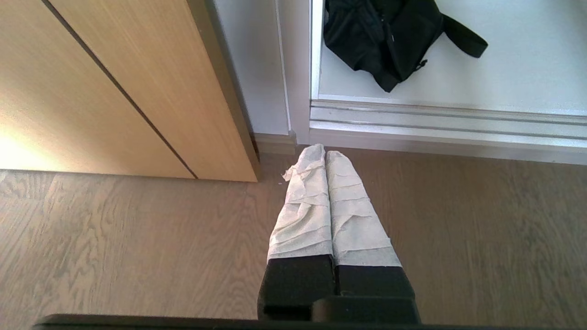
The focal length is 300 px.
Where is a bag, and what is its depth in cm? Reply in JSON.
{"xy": [382, 32], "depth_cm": 70.7}
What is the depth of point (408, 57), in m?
0.742
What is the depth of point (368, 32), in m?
0.712
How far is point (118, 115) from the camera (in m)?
0.488
